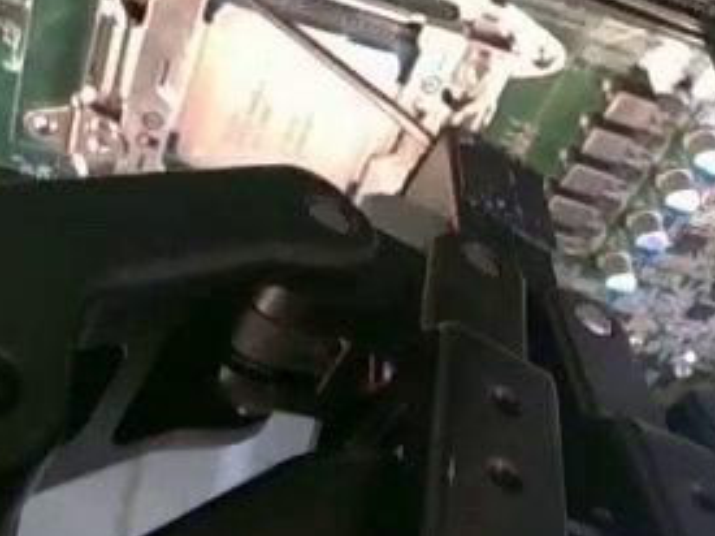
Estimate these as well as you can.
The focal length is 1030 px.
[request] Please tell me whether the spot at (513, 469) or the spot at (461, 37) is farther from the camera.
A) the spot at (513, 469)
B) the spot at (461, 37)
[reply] B
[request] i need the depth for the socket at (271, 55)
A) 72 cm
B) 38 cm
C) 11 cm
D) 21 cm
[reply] D
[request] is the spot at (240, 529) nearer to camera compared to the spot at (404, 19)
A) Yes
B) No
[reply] A
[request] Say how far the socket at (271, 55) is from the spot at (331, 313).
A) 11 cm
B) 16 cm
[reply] A
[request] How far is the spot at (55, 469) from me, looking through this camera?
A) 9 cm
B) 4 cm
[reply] A
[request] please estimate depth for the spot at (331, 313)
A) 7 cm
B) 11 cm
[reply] B
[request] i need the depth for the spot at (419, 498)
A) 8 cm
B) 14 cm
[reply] A
